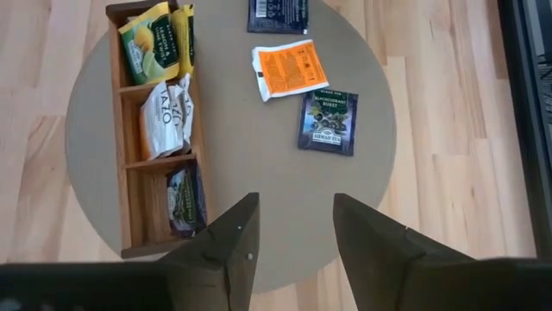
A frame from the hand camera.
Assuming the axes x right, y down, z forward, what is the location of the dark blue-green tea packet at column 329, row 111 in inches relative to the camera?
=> (2.5, -2.1, 12.7)
